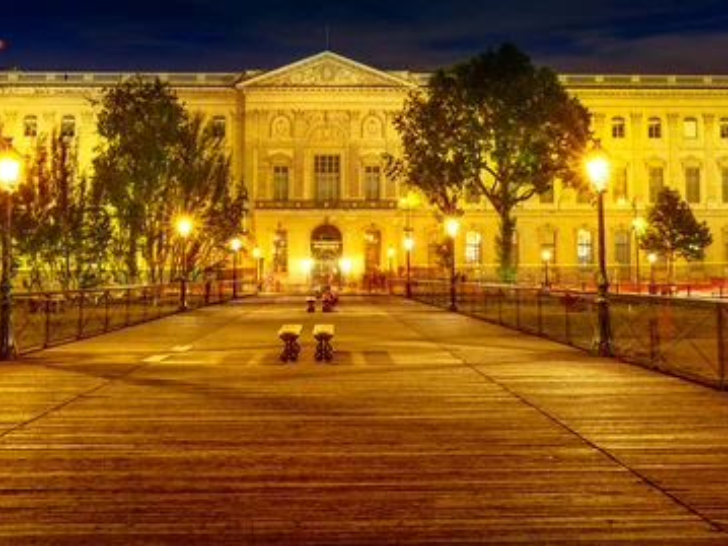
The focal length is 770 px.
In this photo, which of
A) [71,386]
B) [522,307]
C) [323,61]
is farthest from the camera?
[323,61]

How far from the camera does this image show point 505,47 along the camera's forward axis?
3952 cm

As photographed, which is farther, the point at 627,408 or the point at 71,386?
the point at 71,386

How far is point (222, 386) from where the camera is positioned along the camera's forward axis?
9991mm

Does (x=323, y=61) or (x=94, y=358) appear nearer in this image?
(x=94, y=358)

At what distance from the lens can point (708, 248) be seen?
66.5 m

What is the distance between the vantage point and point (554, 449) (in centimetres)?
630

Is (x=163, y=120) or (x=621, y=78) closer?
(x=163, y=120)

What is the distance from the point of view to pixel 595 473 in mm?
5523

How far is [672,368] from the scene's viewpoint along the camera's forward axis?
10907mm

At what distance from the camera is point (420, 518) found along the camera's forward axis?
14.9 ft

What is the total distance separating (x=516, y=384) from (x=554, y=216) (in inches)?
2324

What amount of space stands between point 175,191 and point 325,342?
1001 inches

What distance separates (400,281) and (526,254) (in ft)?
72.2

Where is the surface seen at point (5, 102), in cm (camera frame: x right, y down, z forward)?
(-2991, -1421, 6498)

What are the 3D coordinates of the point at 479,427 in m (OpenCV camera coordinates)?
(1.09, 1.45, 7.26)

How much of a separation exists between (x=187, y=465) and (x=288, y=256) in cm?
5718

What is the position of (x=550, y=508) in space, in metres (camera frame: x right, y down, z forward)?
(1.15, 1.45, 4.73)

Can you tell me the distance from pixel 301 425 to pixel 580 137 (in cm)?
3611

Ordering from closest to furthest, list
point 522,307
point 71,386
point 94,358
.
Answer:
1. point 71,386
2. point 94,358
3. point 522,307

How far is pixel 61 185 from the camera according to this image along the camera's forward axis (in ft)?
111

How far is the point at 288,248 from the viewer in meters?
62.9

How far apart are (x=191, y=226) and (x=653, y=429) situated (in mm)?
32605
